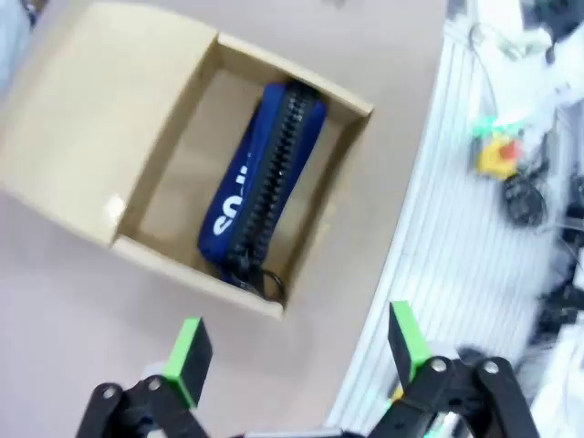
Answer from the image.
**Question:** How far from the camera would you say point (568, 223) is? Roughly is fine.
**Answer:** I'd say 0.70 m.

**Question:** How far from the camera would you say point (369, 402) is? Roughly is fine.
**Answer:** I'd say 0.59 m.

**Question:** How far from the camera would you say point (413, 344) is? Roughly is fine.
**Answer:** I'd say 0.11 m.

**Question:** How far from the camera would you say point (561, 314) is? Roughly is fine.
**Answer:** I'd say 0.64 m.

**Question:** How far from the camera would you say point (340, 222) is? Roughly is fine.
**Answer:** I'd say 0.42 m.

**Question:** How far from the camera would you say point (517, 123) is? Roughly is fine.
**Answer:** I'd say 0.59 m.

